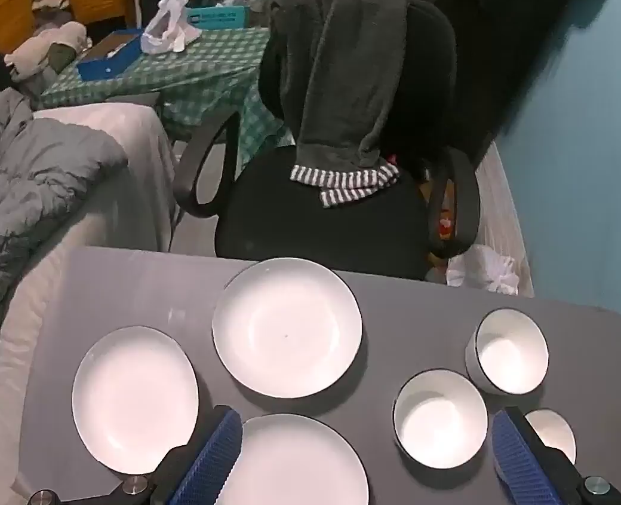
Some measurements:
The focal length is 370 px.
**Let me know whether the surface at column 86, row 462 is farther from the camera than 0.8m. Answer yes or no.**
no

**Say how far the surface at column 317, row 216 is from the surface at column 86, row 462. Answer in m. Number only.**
0.658

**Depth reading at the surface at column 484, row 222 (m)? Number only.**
1.149

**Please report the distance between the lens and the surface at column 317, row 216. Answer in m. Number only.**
0.823

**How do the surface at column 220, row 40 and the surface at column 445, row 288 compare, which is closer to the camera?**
surface at column 445, row 288

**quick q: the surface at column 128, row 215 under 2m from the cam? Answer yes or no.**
yes

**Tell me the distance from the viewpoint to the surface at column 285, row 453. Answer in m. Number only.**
0.352

